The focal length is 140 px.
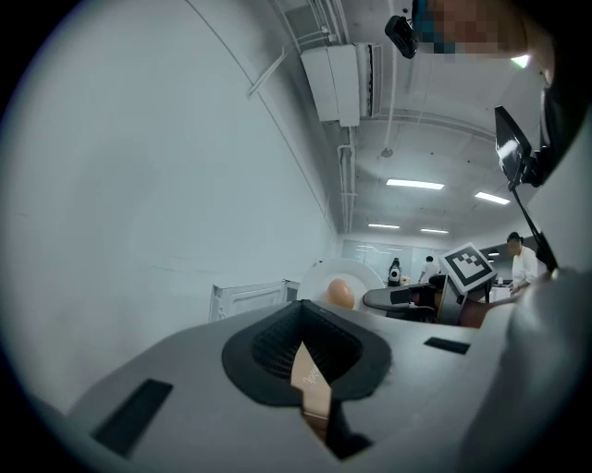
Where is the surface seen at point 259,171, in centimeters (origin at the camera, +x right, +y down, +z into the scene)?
(-26.8, -42.7, 88.2)

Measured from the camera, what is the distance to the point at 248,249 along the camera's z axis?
2.842 ft

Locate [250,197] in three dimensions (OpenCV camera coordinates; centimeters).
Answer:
(-30.5, -23.1, 83.3)

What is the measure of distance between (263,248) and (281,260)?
35.1 cm

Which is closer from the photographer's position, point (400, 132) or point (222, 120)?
point (222, 120)

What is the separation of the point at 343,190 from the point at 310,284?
296.4 cm

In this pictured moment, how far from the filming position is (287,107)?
111.6 centimetres

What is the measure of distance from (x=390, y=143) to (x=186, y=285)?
11.669ft

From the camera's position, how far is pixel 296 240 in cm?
162.7

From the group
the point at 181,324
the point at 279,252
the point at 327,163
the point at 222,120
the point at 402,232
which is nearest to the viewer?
the point at 181,324

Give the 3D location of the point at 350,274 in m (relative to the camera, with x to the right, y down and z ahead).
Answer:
(0.096, 0.077, 0.247)

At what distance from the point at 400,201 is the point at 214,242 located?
18.212 feet

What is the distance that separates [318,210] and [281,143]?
4.967 feet

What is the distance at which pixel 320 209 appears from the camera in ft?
8.478

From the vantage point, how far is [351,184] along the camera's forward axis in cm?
262.6

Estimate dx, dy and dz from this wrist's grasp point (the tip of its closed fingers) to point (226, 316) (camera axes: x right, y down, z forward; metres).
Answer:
(-0.205, 0.171, 0.211)

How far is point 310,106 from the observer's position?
1585mm

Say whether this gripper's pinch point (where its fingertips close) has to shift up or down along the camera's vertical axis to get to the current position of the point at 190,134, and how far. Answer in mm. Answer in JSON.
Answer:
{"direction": "up", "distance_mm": 468}

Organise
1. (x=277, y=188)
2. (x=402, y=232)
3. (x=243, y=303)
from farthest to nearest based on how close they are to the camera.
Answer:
1. (x=402, y=232)
2. (x=277, y=188)
3. (x=243, y=303)

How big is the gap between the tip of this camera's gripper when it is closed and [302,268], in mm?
1909

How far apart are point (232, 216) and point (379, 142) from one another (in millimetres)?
3096

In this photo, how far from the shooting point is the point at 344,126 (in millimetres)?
1483

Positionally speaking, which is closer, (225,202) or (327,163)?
(225,202)

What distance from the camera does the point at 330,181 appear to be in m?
3.455

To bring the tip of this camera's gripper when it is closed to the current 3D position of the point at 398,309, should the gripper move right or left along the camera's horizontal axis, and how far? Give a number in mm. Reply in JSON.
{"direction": "right", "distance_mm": 129}

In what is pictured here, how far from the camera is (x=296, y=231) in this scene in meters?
1.596

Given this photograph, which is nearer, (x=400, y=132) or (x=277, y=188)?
(x=277, y=188)
